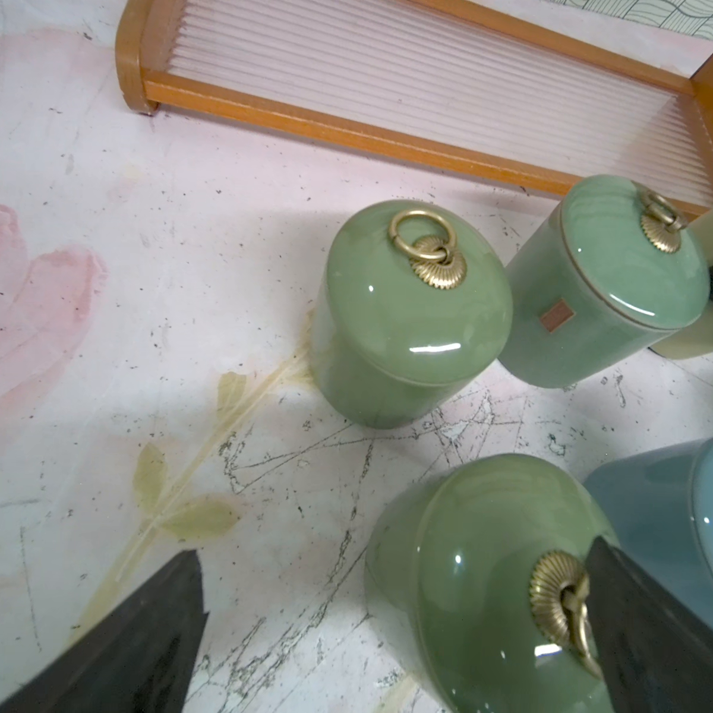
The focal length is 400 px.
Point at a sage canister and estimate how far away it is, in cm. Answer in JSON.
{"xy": [412, 320], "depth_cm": 13.6}
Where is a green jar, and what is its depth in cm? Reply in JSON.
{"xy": [463, 538], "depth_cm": 11.4}
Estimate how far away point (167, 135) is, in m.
0.23
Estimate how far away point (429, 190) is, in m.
0.28
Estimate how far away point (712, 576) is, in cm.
14.1
